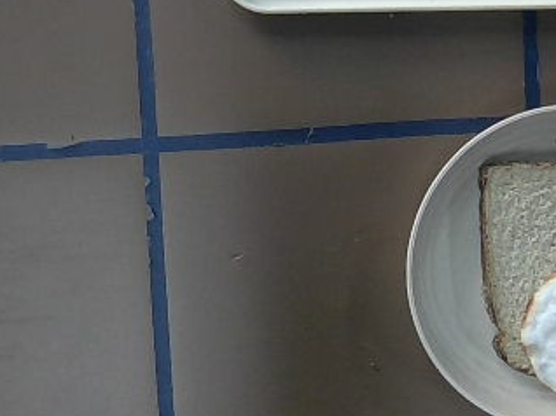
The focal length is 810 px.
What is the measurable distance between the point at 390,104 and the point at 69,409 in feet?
0.927

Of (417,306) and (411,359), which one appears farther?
(411,359)

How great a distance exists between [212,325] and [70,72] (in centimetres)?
18.3

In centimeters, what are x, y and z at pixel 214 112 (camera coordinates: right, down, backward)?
(-4.0, -6.0, -50.8)

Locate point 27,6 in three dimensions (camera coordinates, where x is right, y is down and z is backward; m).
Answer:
(-0.155, -0.125, -0.499)

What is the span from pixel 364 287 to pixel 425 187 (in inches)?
2.92

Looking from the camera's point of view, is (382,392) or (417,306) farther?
(382,392)

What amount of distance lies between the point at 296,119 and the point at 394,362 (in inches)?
6.59

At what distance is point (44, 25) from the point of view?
0.500 meters

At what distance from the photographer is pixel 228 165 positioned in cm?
51.0

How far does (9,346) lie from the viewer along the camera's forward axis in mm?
510

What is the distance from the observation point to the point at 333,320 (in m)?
0.518

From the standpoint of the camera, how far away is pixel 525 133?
0.504 meters

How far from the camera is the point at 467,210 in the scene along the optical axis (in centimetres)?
51.0

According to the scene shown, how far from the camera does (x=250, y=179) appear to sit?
51.1 centimetres

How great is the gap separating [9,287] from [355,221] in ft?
0.733

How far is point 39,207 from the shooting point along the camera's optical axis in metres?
0.506

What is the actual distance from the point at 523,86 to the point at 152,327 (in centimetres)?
27.9

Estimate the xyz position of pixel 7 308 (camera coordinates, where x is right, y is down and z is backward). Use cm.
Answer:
(-17.2, 6.4, -50.9)

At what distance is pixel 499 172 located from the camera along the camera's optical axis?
19.63 inches
